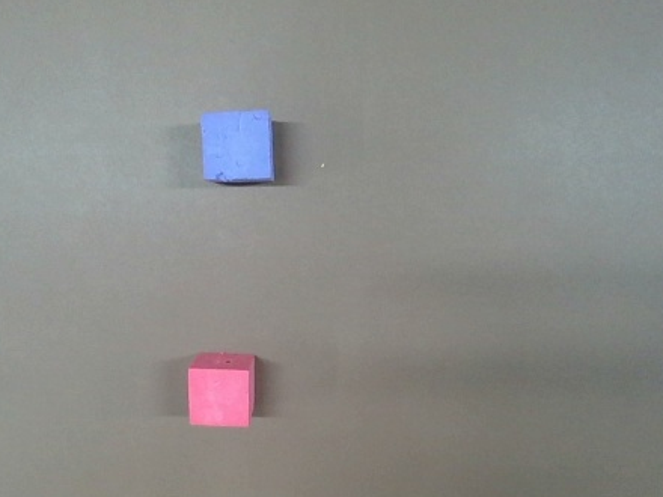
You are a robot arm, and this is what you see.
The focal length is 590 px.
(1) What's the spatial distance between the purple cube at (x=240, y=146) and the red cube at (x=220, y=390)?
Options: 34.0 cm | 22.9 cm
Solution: 22.9 cm
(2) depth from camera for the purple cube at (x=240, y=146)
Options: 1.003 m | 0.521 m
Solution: 0.521 m
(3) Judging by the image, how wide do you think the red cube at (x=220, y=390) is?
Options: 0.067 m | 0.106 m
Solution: 0.067 m
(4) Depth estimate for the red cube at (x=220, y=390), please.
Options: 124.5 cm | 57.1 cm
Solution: 57.1 cm
